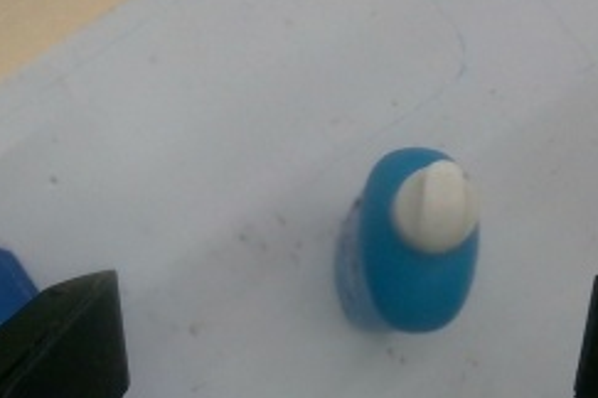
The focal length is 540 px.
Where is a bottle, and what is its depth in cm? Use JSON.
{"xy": [414, 241], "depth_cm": 20.9}
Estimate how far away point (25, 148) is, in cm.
40.6
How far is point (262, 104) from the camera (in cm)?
40.9
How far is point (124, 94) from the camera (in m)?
0.410
